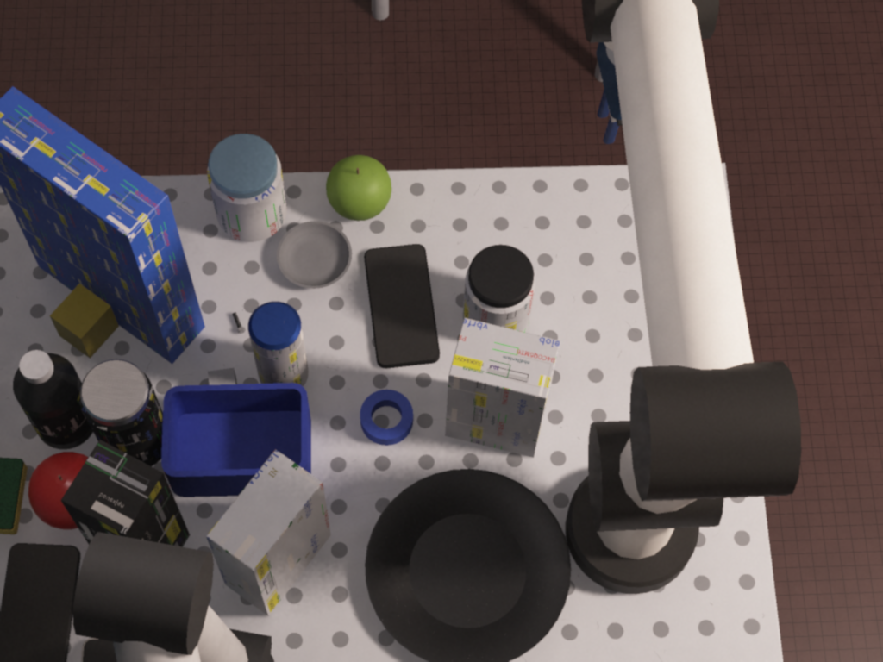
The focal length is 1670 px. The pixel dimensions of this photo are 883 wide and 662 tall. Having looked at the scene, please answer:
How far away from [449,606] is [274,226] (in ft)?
1.500

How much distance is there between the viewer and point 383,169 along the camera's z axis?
5.946 ft

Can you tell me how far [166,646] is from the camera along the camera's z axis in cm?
112.6

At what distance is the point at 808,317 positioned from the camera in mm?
2540

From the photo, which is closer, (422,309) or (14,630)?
(14,630)

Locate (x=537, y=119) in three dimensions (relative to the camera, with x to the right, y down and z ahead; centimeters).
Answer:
(15.4, -33.8, 266.9)

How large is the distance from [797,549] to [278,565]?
1056mm

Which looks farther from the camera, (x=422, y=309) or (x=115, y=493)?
(x=422, y=309)

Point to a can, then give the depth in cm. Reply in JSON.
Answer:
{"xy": [278, 344], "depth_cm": 164.2}

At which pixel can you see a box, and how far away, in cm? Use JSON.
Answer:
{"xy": [271, 532], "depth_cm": 152.4}

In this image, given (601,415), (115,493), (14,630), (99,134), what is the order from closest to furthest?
1. (115,493)
2. (14,630)
3. (601,415)
4. (99,134)

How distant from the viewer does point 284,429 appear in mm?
1746

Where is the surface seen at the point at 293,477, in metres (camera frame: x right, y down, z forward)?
(-0.137, 0.136, 1.545)

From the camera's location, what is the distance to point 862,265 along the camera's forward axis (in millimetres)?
2577

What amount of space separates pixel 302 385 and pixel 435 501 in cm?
19.0

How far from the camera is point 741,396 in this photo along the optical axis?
1.217 metres

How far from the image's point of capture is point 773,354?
2.515 meters

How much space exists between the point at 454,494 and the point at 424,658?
0.173m

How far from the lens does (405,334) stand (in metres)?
1.785
